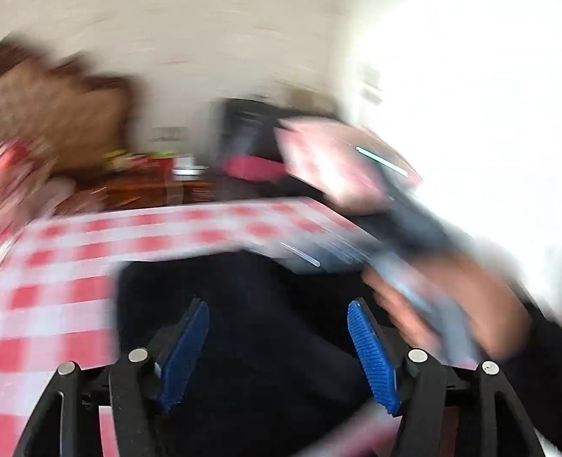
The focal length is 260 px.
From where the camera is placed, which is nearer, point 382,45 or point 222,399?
point 222,399

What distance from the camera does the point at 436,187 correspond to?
1.067 m

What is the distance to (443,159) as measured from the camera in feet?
3.317

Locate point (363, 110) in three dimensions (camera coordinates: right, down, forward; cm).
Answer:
(50.9, -73.2, 146.2)

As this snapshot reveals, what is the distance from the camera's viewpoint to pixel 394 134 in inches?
49.83

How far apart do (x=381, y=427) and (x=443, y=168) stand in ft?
3.795

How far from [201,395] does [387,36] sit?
177.6 centimetres

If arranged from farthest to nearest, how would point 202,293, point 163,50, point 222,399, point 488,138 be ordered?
point 163,50 → point 488,138 → point 202,293 → point 222,399

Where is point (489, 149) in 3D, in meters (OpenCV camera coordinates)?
(0.848, -0.333, 0.788)

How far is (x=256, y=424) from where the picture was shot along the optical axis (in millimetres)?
175

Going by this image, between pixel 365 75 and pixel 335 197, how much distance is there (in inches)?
39.09

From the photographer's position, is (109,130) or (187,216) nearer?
(187,216)

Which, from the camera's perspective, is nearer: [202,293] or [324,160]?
[202,293]

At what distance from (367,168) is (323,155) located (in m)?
0.195

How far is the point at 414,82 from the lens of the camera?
42.72 inches

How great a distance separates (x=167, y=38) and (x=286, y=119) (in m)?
0.909

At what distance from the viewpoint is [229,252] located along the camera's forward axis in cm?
35.6

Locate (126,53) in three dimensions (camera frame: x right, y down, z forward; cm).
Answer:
(-89.8, -103.6, 108.3)

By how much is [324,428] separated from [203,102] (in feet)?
5.364

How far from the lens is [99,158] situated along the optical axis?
3.949 feet

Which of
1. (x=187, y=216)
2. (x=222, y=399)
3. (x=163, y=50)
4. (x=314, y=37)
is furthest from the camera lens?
(x=314, y=37)

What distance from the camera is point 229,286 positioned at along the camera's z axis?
304mm

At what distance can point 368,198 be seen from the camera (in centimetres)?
102.7
